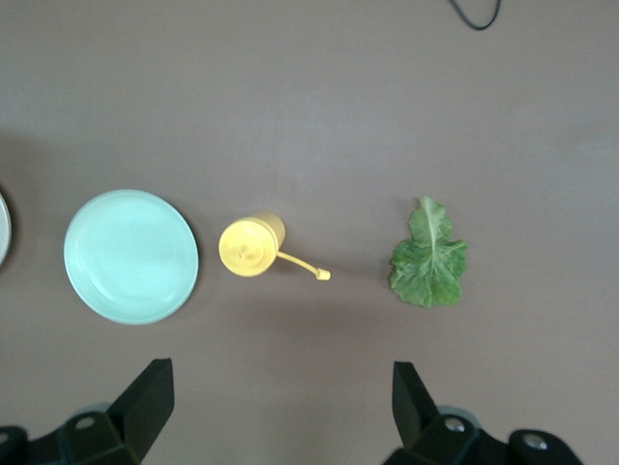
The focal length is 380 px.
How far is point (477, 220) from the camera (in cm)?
57.0
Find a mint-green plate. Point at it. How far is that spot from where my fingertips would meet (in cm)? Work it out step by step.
Where the fingertips would meet: pixel (287, 370), depth ≈ 16.4 cm
Mint-green plate: pixel (130, 244), depth ≈ 56.6 cm
Forward = object depth - fingertip depth = 56.6 - 16.4 = 40.2 cm
Right of the fingertips ≈ -26.5 cm
Down from the fingertips ≈ -4.4 cm
Straight-line distance = √(forward² + right² + down²) = √(40.2² + (-26.5)² + (-4.4)²) = 48.3 cm
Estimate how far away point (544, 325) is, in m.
0.589
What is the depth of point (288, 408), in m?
0.605
